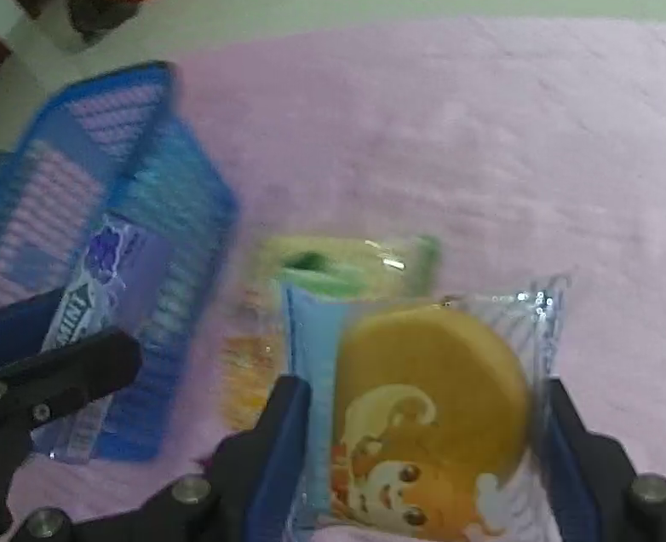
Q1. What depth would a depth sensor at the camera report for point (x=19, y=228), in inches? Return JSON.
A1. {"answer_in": 14.1}

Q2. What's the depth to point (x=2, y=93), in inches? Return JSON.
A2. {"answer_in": 80.2}

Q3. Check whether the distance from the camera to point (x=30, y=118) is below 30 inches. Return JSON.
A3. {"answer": false}

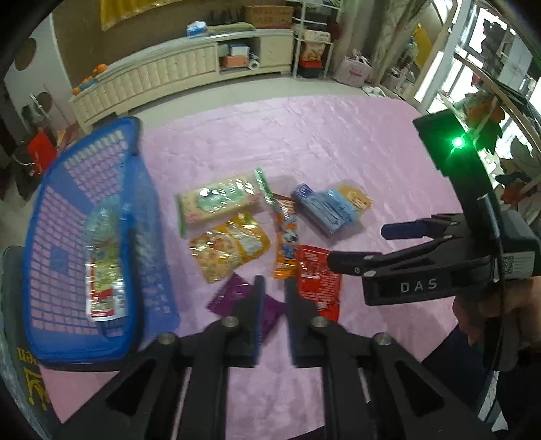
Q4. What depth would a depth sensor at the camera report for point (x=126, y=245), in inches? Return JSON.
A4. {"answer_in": 4.2}

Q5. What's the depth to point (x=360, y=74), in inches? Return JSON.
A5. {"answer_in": 48.9}

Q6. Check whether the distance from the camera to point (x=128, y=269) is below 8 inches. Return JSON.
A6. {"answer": true}

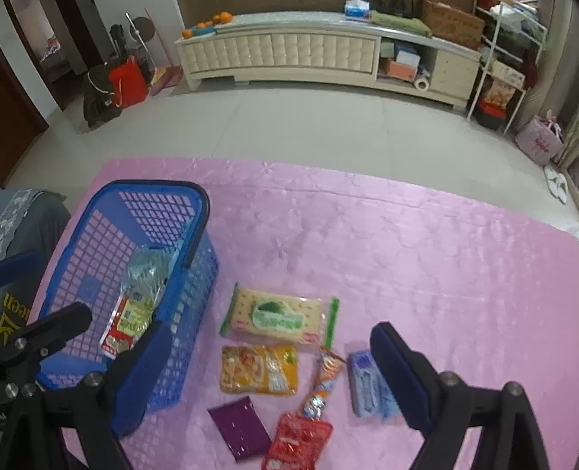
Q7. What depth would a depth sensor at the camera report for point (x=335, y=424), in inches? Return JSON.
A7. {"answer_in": 9.2}

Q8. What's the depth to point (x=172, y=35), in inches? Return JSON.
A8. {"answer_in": 51.1}

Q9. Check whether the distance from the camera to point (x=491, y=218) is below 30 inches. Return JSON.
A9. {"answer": true}

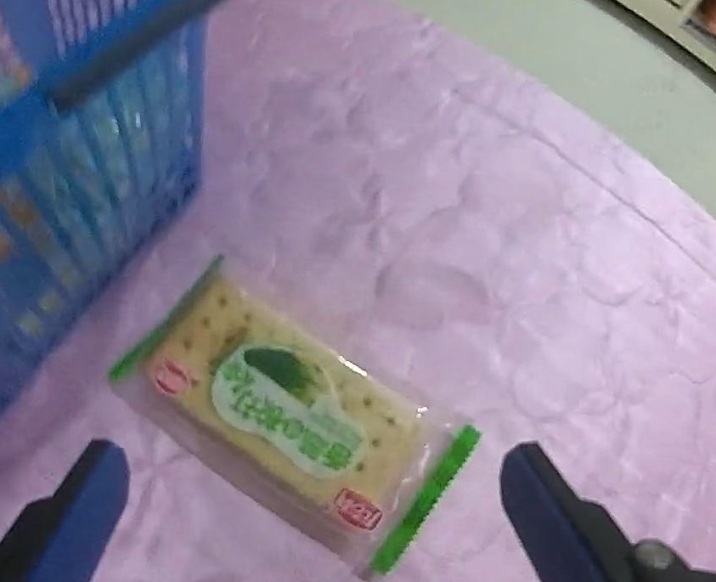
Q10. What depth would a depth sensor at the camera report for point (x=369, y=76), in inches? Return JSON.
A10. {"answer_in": 10.9}

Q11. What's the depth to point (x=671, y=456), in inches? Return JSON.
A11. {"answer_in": 8.5}

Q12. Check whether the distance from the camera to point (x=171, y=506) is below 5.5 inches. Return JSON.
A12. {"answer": false}

